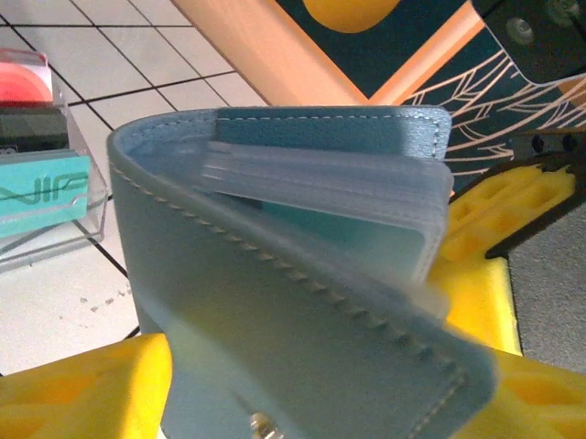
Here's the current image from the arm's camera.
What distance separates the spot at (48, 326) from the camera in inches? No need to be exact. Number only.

9

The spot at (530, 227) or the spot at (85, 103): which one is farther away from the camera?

spot at (85, 103)

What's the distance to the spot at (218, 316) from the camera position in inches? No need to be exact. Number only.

3

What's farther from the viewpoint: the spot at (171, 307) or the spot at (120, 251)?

spot at (120, 251)

